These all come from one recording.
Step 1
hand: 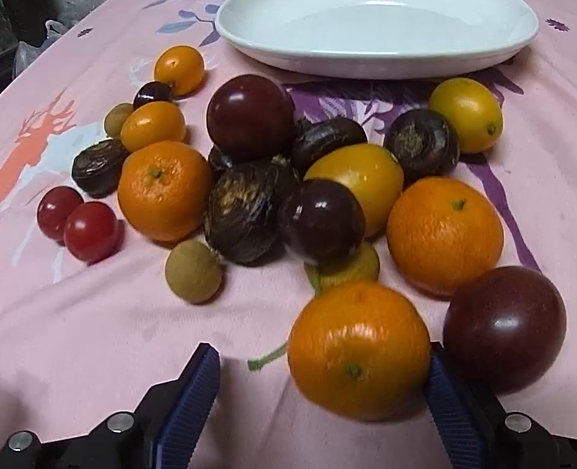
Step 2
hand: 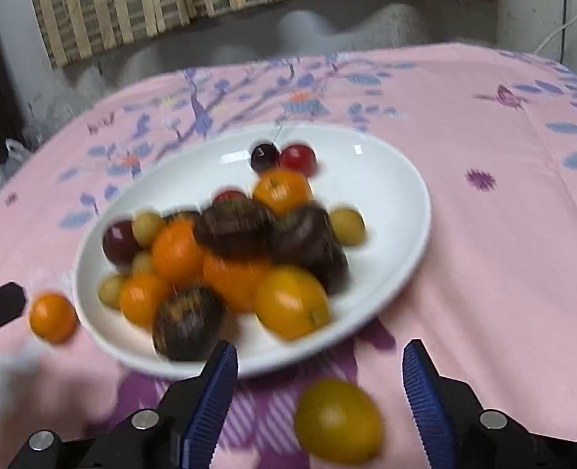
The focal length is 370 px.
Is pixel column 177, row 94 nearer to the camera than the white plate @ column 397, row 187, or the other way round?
white plate @ column 397, row 187

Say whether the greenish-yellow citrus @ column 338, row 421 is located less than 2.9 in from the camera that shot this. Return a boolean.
false

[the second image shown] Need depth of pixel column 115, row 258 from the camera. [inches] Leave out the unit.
10

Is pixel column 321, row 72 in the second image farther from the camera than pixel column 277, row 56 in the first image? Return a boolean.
true

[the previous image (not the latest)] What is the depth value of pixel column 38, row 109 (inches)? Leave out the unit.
12

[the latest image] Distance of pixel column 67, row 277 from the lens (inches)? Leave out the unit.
12

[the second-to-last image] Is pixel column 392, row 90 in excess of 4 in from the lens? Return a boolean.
true

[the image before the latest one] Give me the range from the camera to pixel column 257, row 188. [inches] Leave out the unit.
5

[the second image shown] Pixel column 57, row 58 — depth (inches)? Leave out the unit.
41

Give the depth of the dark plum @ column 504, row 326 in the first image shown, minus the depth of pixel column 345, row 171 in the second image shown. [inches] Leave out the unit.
-8

